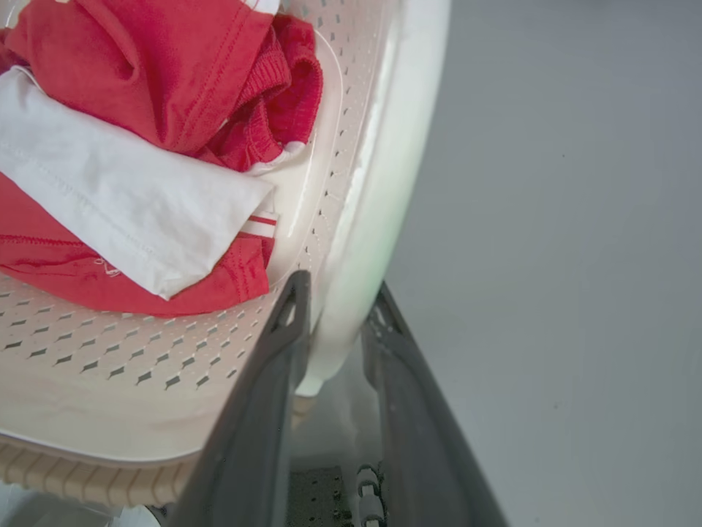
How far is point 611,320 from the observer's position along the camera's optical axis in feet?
1.30

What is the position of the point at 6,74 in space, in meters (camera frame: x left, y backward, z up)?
(0.162, -0.150, 0.089)

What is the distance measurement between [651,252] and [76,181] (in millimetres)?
509

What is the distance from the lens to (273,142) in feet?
0.69

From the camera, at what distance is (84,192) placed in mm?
159

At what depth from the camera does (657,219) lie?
393mm

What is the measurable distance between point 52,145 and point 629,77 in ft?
1.69

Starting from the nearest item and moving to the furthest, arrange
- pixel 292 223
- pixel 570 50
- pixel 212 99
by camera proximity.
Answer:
pixel 212 99 → pixel 292 223 → pixel 570 50

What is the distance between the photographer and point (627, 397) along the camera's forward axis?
39.8cm

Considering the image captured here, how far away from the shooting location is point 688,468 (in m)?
0.40

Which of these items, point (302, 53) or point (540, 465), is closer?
point (302, 53)

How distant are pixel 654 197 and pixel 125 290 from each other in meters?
0.50

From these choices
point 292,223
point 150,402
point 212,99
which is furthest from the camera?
point 292,223

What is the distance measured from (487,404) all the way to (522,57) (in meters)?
0.37

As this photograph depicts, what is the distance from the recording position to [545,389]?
39.4 centimetres

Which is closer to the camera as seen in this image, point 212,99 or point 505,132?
point 212,99

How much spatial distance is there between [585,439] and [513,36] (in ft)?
1.44

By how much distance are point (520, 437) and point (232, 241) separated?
14.85 inches

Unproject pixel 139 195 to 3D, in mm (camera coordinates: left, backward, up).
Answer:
(103, -166, 33)

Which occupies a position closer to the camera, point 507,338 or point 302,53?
point 302,53

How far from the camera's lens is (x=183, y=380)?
0.15 m

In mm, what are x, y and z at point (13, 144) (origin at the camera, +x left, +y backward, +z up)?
(159, -152, 56)

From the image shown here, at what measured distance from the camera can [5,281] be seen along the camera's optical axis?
0.18m
